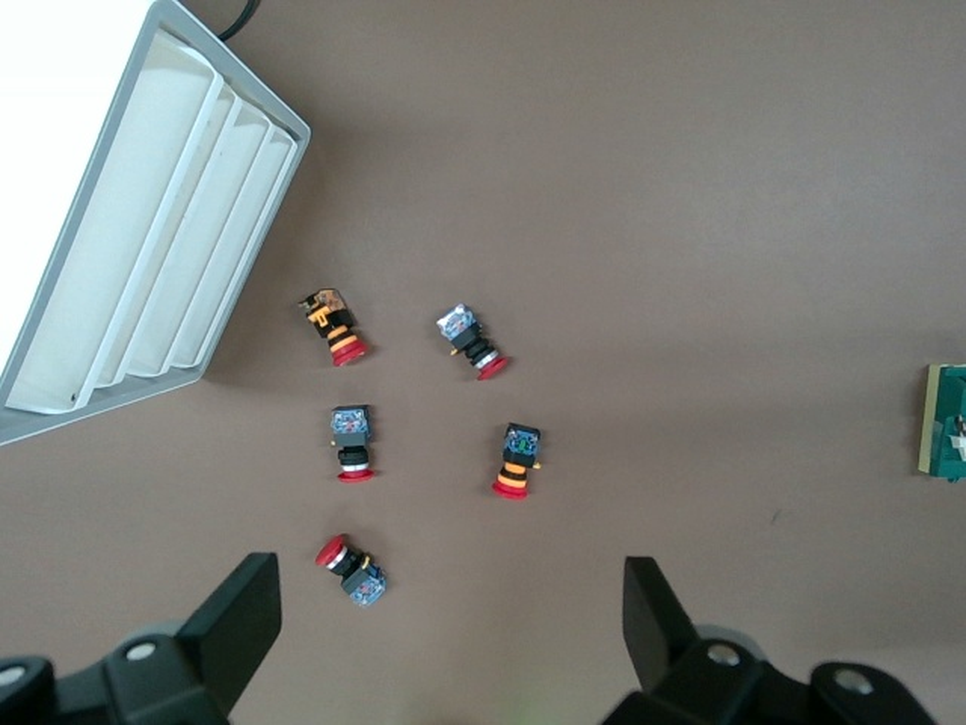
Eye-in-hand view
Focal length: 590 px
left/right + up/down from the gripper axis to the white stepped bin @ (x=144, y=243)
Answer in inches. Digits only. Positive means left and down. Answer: (8.8, -5.0)
